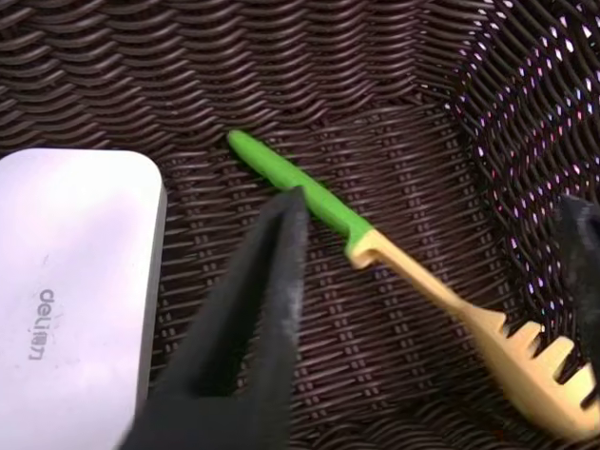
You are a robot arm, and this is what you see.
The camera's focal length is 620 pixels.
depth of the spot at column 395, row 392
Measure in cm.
23.6
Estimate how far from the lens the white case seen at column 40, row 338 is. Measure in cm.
20.7
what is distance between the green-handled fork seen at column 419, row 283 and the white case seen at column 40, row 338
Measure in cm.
13.0
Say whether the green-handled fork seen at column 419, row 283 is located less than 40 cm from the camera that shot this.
yes
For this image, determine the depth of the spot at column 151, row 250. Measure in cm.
22.0
